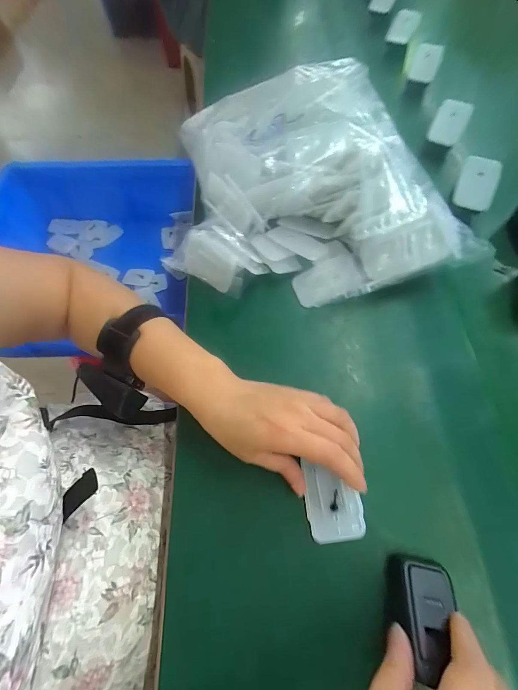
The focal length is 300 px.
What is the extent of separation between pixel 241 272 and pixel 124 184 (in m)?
0.477

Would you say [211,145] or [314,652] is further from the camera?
[211,145]

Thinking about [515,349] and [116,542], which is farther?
[515,349]

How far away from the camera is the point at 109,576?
0.248 meters

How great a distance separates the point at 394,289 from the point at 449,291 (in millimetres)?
56

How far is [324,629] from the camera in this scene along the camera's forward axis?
0.746 ft

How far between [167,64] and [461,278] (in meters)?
1.704

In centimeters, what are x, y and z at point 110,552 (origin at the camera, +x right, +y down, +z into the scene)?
(-12.6, 17.6, 25.5)

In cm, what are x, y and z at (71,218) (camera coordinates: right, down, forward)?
(-42.5, -28.9, 68.5)

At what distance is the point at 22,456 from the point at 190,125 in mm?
430

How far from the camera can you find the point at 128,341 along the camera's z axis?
26.6 centimetres

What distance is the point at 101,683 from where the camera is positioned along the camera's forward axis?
0.232 m

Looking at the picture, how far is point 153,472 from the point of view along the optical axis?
317 mm

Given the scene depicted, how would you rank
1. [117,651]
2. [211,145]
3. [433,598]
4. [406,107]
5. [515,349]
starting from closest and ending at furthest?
[433,598] → [117,651] → [515,349] → [211,145] → [406,107]

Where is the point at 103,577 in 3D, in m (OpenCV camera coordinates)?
(-0.126, 0.189, 0.245)

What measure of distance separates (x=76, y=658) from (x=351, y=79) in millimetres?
576

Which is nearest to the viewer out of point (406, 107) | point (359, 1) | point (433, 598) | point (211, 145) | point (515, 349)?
point (433, 598)

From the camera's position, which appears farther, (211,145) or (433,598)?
(211,145)

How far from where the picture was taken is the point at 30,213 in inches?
25.72

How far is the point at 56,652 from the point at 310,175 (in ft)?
1.440

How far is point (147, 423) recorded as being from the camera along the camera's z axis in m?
0.373

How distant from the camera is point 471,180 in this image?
1.177ft

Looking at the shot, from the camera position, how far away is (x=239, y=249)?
324mm
